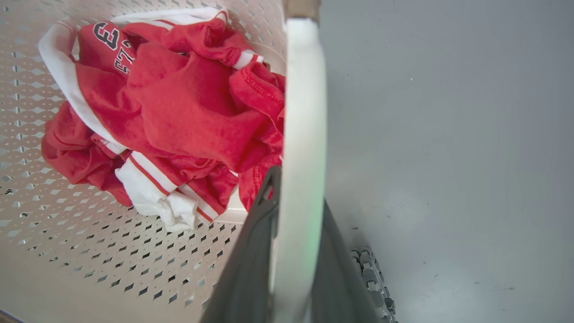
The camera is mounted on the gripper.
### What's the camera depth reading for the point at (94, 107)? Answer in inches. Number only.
6.0

